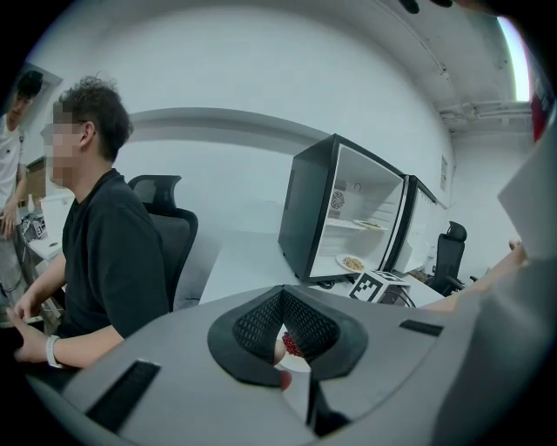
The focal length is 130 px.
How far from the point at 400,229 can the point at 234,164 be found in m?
0.967

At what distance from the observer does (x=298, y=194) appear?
51.4cm

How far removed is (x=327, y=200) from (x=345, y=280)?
14.44 inches

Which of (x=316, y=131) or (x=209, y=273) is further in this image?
(x=209, y=273)

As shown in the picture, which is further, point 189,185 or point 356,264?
point 189,185

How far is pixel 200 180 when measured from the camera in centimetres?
76.1

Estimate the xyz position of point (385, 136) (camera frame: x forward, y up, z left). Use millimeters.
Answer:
(817, 725, -900)

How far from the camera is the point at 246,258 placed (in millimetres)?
569

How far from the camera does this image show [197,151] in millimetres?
709

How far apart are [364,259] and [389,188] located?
0.362 meters

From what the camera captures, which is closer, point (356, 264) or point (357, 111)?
point (356, 264)

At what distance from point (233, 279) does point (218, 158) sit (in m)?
0.729

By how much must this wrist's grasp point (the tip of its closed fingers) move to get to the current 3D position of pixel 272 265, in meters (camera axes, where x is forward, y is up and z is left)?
(0.438, -0.136, 0.039)

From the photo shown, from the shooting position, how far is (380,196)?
0.534 meters

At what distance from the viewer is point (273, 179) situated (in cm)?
86.2

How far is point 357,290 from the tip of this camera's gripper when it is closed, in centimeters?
16.4

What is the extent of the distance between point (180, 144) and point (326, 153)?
2.987 ft

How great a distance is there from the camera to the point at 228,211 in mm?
845

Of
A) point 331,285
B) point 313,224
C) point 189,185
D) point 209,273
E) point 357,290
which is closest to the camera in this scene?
point 357,290

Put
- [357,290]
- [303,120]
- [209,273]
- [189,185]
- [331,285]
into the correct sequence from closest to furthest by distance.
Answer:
[357,290]
[331,285]
[303,120]
[189,185]
[209,273]

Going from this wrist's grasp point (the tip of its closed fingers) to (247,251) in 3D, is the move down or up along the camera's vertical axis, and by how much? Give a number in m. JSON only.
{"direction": "down", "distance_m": 0.095}

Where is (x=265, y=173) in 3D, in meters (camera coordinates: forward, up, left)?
(0.842, 0.317, 0.095)

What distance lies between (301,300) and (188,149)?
1013mm

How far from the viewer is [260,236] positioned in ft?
2.793

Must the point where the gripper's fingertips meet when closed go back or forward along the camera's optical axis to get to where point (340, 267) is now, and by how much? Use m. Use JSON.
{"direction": "forward", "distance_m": 0.363}

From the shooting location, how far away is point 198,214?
80.7cm

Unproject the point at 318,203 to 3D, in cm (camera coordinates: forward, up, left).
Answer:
(37.4, 5.3, -11.1)
